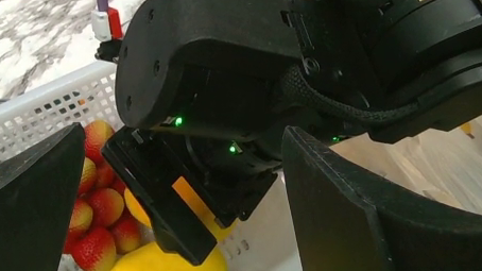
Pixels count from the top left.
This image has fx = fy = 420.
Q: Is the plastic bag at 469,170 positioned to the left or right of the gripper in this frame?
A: right
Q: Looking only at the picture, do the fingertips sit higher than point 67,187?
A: yes
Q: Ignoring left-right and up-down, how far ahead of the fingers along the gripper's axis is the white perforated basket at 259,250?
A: 5.6 cm
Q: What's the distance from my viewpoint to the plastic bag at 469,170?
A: 33.0 cm
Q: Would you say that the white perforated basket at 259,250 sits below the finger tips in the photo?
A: yes
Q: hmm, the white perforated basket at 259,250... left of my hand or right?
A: right
